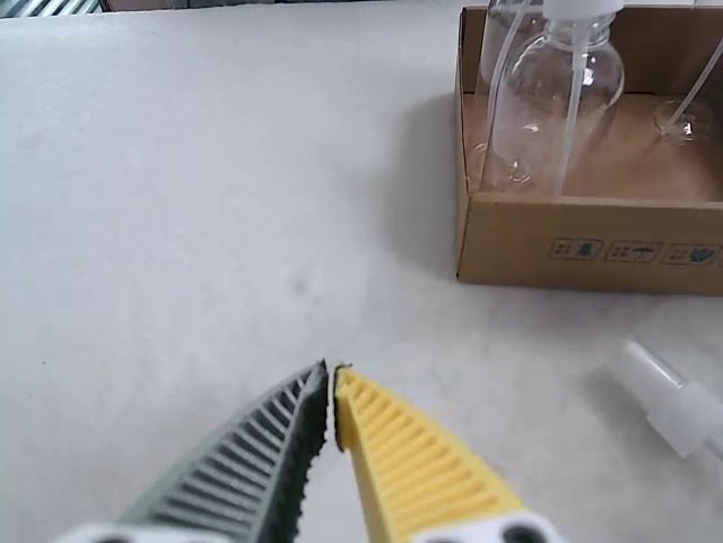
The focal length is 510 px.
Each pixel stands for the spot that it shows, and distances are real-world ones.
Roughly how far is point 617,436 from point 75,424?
20.4 centimetres

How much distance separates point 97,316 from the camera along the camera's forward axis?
8.94 inches

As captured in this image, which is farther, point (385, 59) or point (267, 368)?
point (385, 59)

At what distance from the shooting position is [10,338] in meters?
0.22

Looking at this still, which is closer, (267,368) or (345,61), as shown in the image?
(267,368)

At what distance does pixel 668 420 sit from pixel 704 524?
1.41 inches

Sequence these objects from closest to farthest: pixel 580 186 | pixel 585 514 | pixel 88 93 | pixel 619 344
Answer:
pixel 585 514
pixel 619 344
pixel 580 186
pixel 88 93

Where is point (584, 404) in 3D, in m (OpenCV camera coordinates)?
(0.084, 0.050, 0.195)

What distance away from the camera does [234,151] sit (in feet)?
0.95

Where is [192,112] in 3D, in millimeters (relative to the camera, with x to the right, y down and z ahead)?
(-104, -98, 312)

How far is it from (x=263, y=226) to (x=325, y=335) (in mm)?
71

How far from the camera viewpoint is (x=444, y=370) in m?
0.20

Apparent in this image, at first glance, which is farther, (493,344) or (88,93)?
(88,93)

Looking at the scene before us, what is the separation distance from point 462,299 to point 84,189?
20.8 centimetres

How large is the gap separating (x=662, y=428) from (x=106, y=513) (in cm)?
20.3

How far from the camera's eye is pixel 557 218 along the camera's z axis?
194mm

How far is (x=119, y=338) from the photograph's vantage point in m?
0.22

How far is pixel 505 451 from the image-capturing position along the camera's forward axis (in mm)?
185

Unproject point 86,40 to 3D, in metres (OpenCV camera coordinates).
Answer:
(-0.199, -0.166, 0.366)

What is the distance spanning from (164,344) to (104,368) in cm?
2.5

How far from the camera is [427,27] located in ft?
1.18

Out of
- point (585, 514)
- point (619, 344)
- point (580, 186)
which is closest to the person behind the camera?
point (585, 514)

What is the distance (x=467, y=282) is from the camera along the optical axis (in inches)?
9.10
